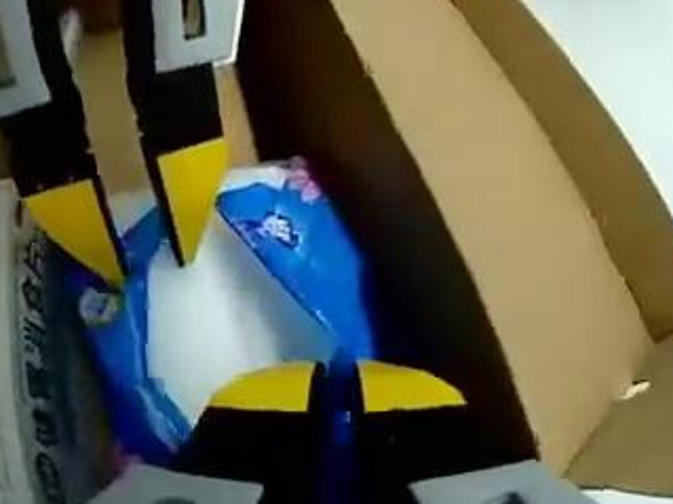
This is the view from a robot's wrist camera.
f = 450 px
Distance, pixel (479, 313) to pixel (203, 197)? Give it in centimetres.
8.3 centimetres

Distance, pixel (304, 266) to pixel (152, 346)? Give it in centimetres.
5.4 centimetres

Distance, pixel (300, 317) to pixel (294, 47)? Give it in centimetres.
11.9 centimetres

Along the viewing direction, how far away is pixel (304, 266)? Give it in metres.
0.142 metres

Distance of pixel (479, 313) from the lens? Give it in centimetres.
10.4 centimetres

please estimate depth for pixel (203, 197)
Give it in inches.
5.0 inches

